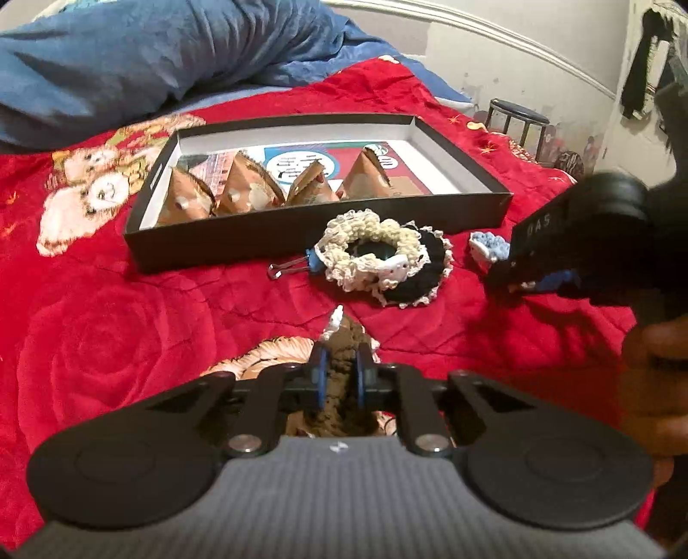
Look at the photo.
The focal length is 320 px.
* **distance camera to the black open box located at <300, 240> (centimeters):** 22.8
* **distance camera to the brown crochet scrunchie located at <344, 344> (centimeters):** 13.8
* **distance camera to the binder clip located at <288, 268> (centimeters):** 22.5
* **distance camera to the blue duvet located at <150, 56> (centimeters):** 40.2
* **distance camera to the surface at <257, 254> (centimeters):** 22.6
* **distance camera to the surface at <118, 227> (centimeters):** 25.1
